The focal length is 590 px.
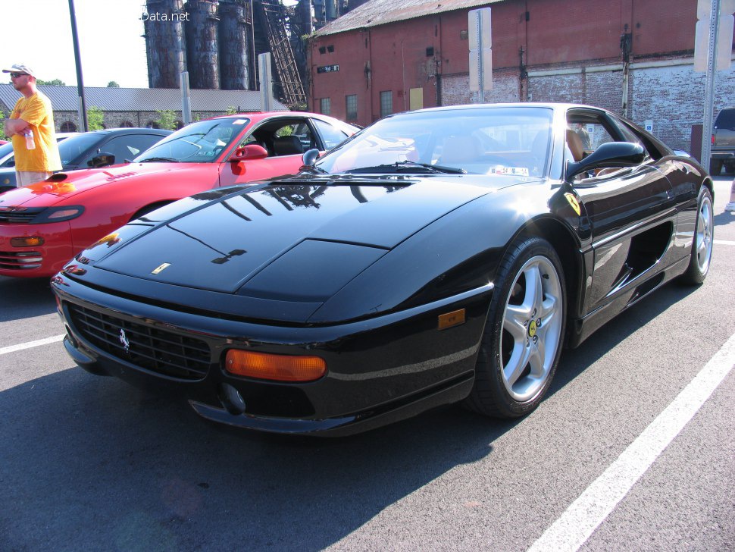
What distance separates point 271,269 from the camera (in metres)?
1.87

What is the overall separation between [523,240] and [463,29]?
97.3 feet

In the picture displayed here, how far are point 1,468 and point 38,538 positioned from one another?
1.63 ft

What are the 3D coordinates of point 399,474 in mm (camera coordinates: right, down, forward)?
(107, 657, 1955)

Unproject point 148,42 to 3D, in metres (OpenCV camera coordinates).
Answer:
(-14.57, -15.58, 39.28)

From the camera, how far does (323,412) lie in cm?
168

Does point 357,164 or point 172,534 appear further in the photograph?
point 357,164

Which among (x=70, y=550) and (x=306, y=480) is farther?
(x=306, y=480)

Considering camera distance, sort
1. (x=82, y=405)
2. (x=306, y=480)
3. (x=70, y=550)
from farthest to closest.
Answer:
(x=82, y=405)
(x=306, y=480)
(x=70, y=550)

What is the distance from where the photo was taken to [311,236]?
2.04m

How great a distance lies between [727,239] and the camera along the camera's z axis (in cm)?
606

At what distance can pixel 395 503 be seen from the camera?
5.90ft

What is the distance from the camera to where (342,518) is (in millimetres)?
1730

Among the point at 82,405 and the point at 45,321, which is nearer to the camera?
the point at 82,405

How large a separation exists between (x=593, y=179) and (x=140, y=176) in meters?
3.38

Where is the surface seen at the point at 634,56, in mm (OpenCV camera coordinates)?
(10813, -8880, 23859)

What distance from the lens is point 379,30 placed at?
32.5m

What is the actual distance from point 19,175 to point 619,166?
5.38m

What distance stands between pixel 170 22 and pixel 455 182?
41.4 m

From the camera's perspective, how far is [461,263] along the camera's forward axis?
192 centimetres

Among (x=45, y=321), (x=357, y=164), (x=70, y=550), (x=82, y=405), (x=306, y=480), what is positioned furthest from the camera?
(x=45, y=321)

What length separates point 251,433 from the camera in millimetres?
1695

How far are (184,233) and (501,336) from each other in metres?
1.28
